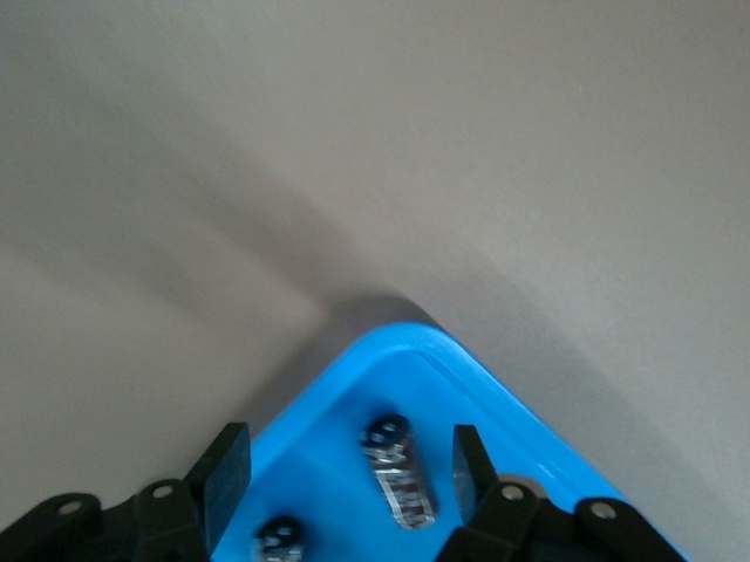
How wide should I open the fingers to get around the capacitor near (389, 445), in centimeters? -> 2.5
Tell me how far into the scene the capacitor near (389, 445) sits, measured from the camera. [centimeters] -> 24.6
